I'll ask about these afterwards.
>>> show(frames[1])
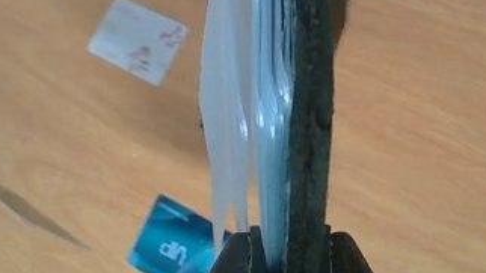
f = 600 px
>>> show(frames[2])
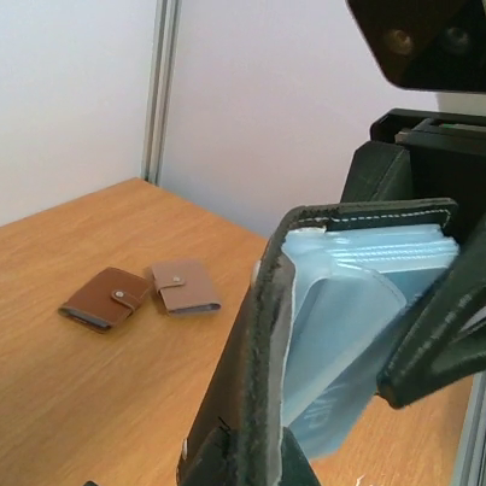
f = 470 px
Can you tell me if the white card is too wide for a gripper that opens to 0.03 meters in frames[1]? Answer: yes
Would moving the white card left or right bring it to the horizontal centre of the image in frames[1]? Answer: right
